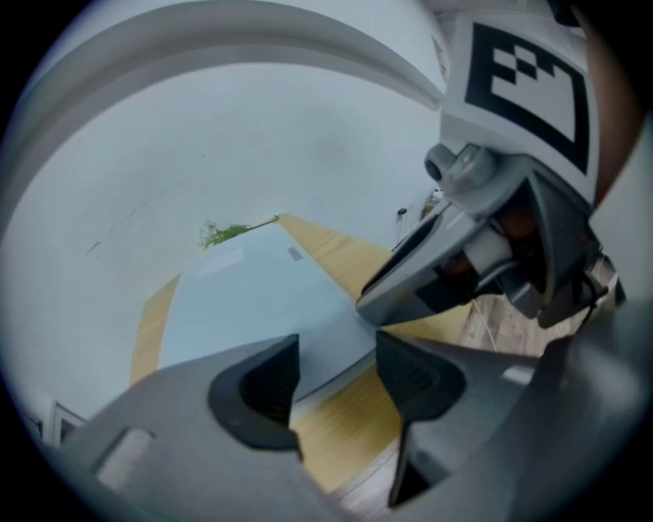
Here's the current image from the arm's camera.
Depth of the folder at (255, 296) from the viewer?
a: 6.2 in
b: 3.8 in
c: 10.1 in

a

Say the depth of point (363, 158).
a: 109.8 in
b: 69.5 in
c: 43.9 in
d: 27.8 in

d

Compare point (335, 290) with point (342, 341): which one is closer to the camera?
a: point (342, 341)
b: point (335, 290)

a

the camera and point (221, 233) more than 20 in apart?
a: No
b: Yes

a

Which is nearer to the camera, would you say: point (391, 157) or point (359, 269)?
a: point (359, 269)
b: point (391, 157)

a

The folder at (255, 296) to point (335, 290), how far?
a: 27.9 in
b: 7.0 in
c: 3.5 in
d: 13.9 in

c

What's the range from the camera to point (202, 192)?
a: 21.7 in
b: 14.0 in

b

